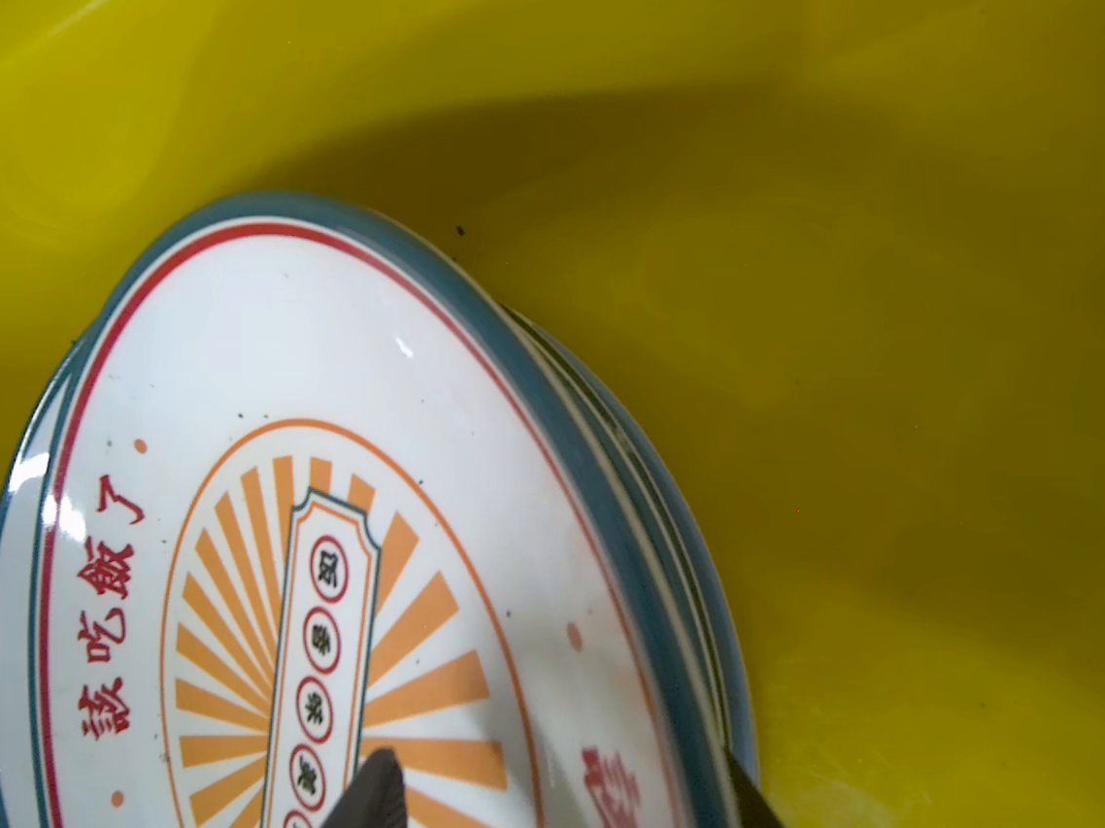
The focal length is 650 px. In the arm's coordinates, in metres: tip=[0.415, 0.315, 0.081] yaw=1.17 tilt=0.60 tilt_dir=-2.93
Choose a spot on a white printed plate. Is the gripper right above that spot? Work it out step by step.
White printed plate: pixel (308, 550)
Spot straight below the gripper: (546, 773)
Error right in the image ≈ -0.058 m
Error up in the image ≈ 0.025 m
Image right, in the arm's axes = (cos(yaw), sin(yaw)) = (cos(1.17), sin(1.17)) = (0.390, 0.921)
Image up, in the arm's axes = (-sin(yaw), cos(yaw)) = (-0.921, 0.390)
Move = error right × image right + error up × image up = -0.058 × (0.390, 0.921) + 0.025 × (-0.921, 0.390) = (-0.046, -0.044) m
New position = tip + move = (0.415, 0.315) + (-0.046, -0.044) = (0.369, 0.271) m
Length of the move = √((-0.046)² + (-0.044)²) = 0.064 m
Lined up (within 0.02 m)? 0.064 ≥ 0.02, so no
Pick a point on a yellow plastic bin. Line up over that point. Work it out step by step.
Yellow plastic bin: pixel (1065, 349)
Spot straight below the gripper: (546, 773)
Error right in the image ≈ 0.081 m
Error up in the image ≈ 0.062 m
Image right, in the arm's axes = (cos(yaw), sin(yaw)) = (cos(1.17), sin(1.17)) = (0.390, 0.921)
Image up, in the arm's axes = (-sin(yaw), cos(yaw)) = (-0.921, 0.390)
Move = error right × image right + error up × image up = 0.081 × (0.390, 0.921) + 0.062 × (-0.921, 0.390) = (-0.026, 0.099) m
New position = tip + move = (0.415, 0.315) + (-0.026, 0.099) = (0.389, 0.414) m
Length of the move = √((-0.026)² + 0.099²) = 0.102 m
Already lined up (within 0.02 m)? 0.102 ≥ 0.02, so no
